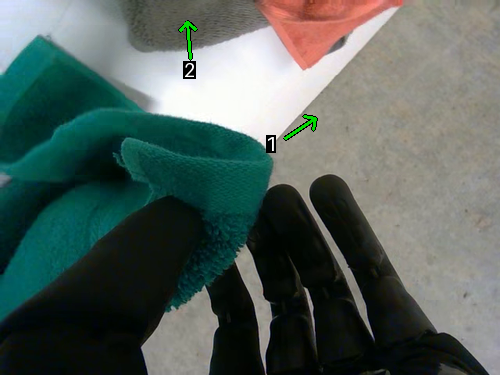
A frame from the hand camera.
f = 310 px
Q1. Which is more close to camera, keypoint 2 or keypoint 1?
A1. keypoint 2

